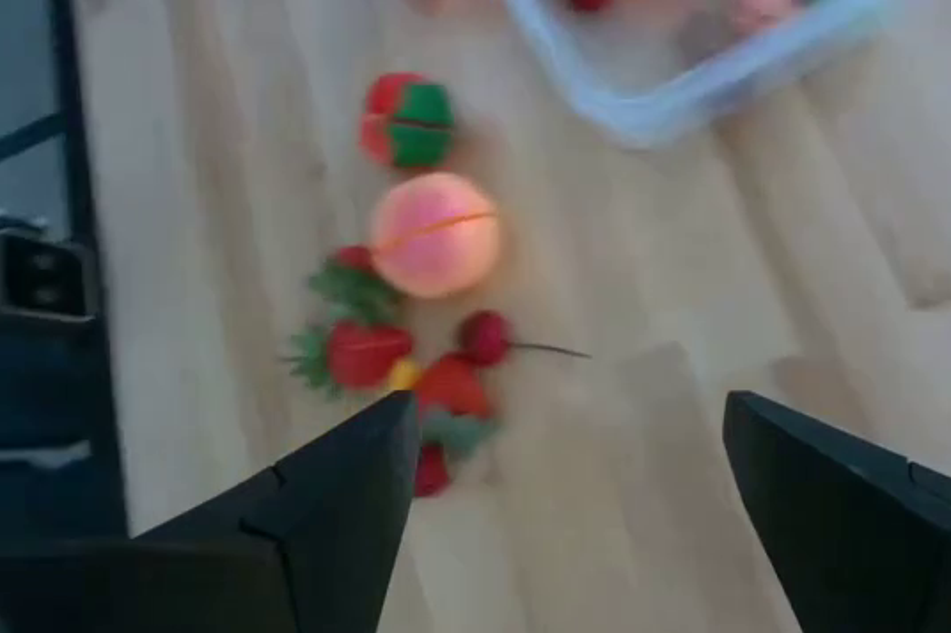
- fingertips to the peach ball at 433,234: 135 mm
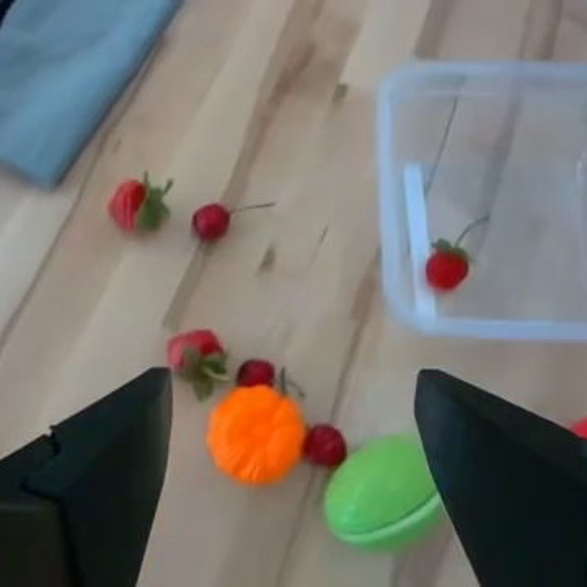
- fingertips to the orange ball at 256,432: 174 mm
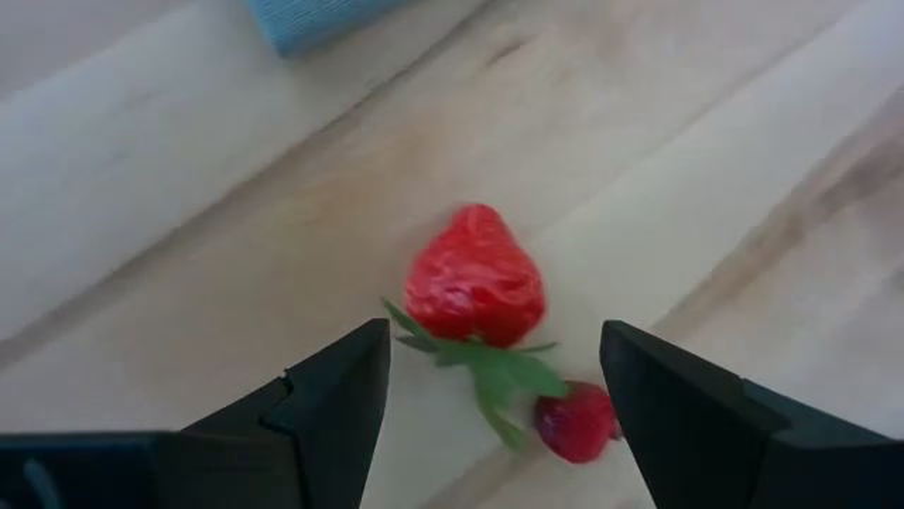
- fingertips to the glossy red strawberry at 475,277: 20 mm
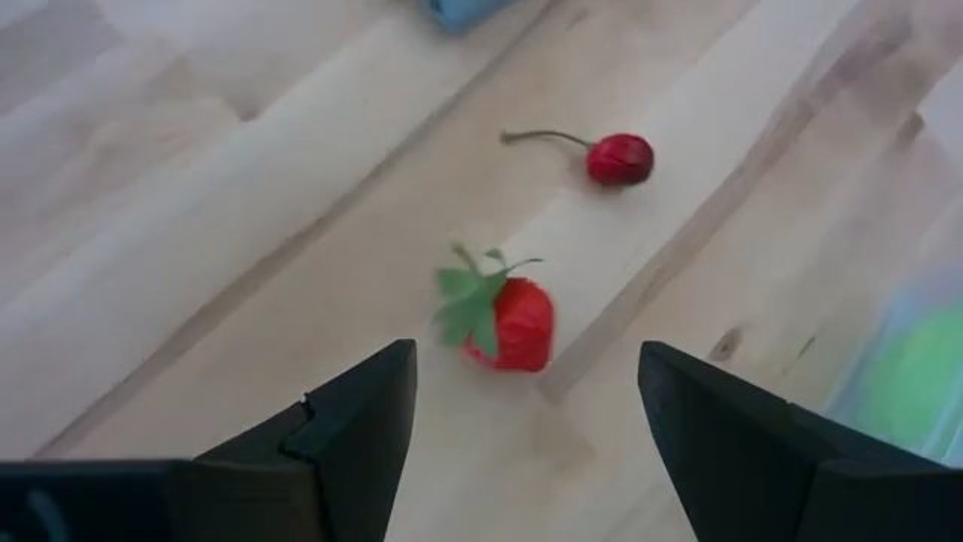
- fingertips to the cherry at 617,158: 97 mm
